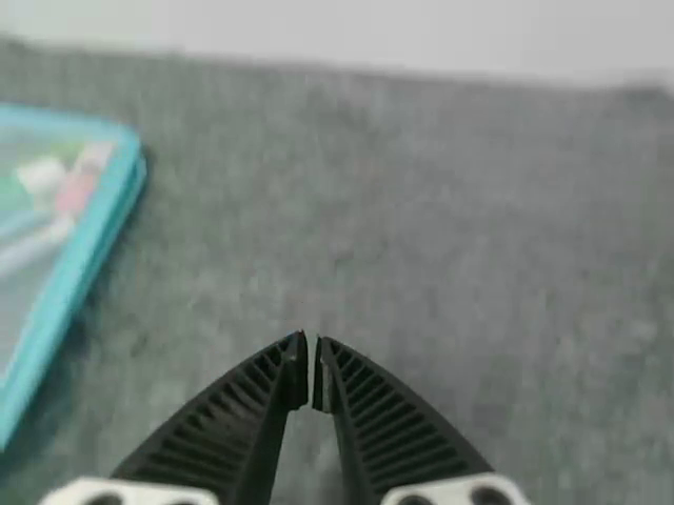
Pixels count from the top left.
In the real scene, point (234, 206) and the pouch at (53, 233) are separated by 4 in, point to point.
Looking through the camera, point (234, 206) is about 11 in away.
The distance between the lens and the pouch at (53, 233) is 10 in.
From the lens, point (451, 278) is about 10 in away.
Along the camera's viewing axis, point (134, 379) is 8 in out.
